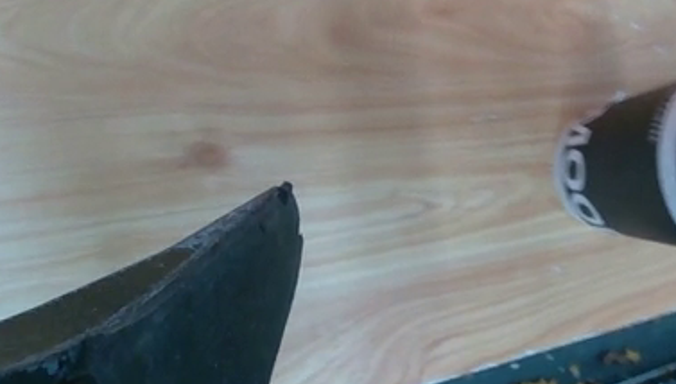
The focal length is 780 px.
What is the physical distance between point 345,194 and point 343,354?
6.9 cm

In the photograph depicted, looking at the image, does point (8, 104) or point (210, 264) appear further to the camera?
point (8, 104)

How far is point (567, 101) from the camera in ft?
1.273

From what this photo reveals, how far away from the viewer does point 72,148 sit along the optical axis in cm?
31.5

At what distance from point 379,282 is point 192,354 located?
255 millimetres

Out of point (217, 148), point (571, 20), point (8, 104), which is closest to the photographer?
point (8, 104)

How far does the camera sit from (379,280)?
355mm

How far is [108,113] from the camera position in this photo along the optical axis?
31.9cm

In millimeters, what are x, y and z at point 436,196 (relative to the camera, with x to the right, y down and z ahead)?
(47, 2, 364)

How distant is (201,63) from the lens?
33.0 cm

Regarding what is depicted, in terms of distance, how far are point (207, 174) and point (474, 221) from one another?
0.124 m

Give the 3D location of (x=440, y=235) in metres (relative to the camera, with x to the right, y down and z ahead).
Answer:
(0.048, 0.020, 0.365)

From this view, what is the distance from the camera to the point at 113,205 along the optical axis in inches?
12.60

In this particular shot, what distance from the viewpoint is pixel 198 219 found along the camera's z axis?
0.330m

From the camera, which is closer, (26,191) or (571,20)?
(26,191)

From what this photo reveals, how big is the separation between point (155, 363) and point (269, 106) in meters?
0.251

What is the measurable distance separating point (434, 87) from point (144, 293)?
0.916 ft

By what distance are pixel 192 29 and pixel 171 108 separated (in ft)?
0.109

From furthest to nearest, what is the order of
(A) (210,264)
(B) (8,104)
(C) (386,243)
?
(C) (386,243) → (B) (8,104) → (A) (210,264)

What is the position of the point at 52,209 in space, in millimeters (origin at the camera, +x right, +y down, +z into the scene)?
(-101, 5, 314)

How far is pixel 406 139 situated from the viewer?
1.176 ft

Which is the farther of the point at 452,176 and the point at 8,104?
the point at 452,176

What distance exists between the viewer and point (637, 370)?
1.400 ft
